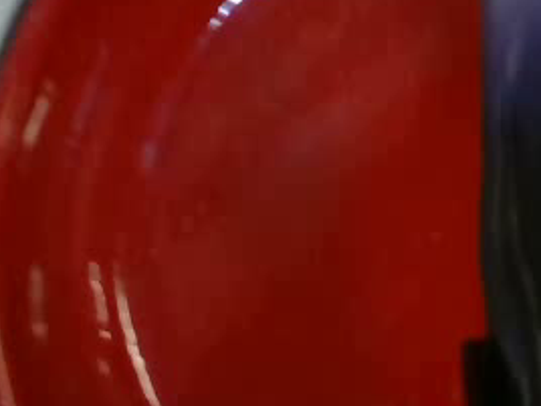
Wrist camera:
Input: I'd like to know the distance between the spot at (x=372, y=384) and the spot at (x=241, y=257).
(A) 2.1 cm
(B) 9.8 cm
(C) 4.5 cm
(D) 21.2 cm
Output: (C)
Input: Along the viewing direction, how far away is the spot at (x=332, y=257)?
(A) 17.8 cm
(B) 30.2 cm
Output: (B)
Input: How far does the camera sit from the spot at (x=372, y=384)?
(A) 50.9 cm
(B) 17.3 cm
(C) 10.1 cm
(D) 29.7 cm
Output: (D)
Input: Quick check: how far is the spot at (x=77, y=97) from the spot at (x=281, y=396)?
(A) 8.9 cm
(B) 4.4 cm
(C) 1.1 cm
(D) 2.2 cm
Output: (A)
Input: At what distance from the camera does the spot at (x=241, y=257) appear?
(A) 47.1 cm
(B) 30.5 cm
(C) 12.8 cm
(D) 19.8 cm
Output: (B)
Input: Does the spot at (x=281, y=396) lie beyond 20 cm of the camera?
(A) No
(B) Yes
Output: (B)
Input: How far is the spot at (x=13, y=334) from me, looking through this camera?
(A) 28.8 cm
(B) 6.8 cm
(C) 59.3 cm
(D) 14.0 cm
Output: (A)
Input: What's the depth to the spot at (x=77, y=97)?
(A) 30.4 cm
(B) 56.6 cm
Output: (A)
